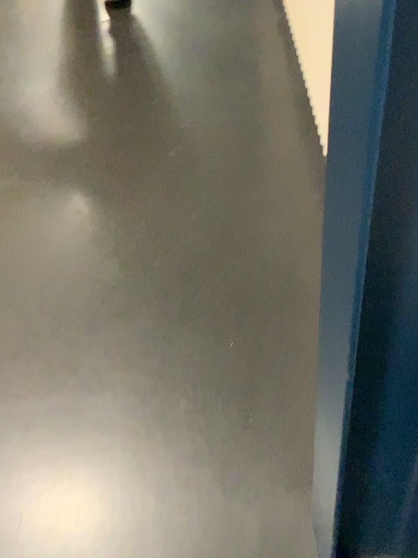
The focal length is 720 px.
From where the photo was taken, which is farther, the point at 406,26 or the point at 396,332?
the point at 396,332

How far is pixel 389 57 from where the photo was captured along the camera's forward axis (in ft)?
1.84

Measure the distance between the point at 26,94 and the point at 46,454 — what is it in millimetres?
1397

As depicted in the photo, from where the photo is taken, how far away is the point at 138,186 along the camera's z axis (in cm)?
203

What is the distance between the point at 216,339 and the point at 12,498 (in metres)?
0.54

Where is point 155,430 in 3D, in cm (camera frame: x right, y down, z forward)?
(-11, 31, 149)

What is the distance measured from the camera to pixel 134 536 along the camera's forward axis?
134 centimetres

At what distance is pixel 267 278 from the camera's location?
175 centimetres

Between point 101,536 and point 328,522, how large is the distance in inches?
20.5

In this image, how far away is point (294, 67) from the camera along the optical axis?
7.85ft

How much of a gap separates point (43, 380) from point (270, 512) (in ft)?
1.92

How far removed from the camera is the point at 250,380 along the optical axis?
156 centimetres

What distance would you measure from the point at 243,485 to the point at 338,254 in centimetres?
82

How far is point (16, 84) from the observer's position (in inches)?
97.6

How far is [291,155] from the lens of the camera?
2085mm

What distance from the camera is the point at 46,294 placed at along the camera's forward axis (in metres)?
1.78

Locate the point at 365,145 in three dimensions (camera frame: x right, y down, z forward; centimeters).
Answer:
(13, -11, 60)

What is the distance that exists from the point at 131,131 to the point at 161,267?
1.99 ft

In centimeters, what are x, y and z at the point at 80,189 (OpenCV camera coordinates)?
(-36, -25, 204)
